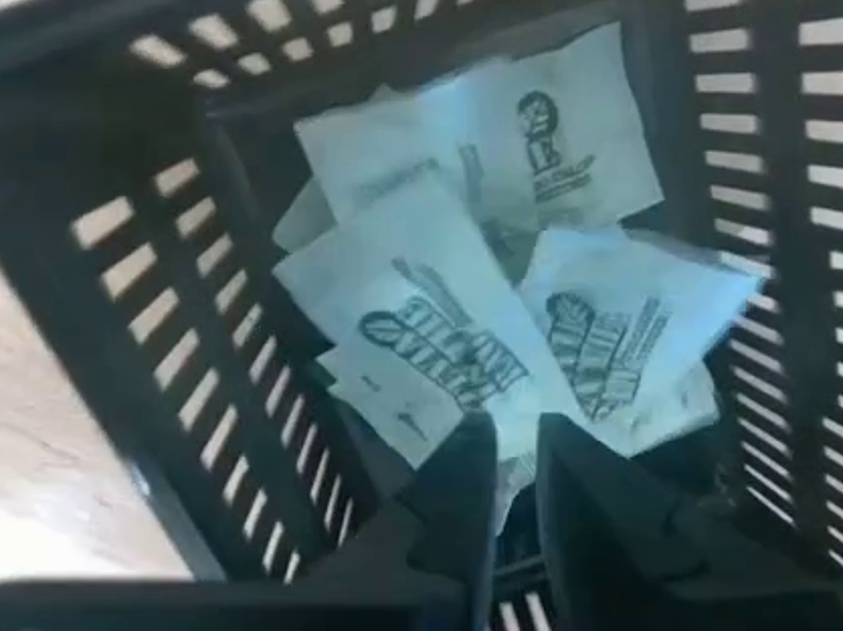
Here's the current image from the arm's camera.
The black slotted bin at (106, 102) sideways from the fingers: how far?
Left: 5.4 cm.
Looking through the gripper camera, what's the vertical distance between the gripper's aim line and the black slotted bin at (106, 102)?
Up: 5.4 cm.
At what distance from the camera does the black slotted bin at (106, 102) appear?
8.3 cm.
